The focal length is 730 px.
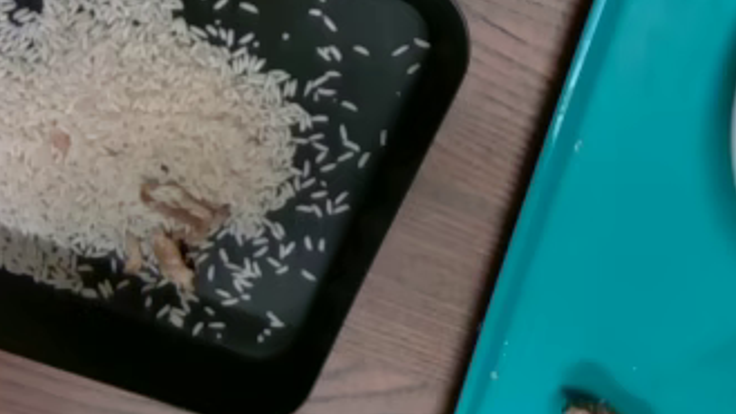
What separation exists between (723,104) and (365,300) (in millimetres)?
178

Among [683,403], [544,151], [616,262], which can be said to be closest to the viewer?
[544,151]

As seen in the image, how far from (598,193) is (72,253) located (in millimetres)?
219

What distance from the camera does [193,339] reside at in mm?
322

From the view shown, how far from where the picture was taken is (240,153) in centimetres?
29.7

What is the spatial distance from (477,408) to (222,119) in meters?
0.173

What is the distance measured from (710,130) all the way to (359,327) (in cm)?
17.7

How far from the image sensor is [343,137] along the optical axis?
0.978 ft

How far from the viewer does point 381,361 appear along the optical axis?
0.331 m

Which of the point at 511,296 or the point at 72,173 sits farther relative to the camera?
the point at 511,296

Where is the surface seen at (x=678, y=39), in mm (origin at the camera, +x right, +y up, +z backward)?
(130, 70, -289)

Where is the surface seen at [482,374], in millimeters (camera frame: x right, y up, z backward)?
(53, -77, -327)

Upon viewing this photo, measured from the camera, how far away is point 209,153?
0.969 feet

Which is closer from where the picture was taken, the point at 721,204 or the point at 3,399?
the point at 721,204

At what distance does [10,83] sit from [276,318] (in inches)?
5.30

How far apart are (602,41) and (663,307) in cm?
12.8

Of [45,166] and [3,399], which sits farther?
[3,399]

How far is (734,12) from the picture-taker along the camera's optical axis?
28.6 centimetres

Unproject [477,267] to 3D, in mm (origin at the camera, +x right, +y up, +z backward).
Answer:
(49, -27, -319)

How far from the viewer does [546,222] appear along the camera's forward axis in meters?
0.312

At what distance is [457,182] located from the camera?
1.007ft

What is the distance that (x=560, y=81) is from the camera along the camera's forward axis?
0.295 metres

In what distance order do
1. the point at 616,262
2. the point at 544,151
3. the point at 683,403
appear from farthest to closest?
the point at 683,403
the point at 616,262
the point at 544,151
